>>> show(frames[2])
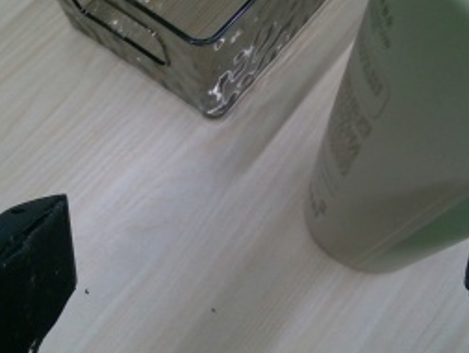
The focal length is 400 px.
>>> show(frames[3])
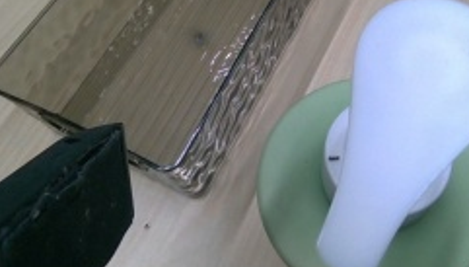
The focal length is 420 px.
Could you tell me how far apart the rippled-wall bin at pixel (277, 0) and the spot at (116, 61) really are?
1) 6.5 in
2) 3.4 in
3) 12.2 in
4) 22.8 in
1

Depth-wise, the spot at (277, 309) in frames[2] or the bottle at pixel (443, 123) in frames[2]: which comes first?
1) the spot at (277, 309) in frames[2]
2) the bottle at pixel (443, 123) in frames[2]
2

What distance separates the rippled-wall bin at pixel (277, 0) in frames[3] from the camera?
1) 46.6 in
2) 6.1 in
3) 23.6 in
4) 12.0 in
4

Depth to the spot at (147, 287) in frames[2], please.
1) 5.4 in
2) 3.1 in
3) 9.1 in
3

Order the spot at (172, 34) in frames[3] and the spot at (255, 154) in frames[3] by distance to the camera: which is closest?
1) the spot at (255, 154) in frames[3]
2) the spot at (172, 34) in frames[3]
1

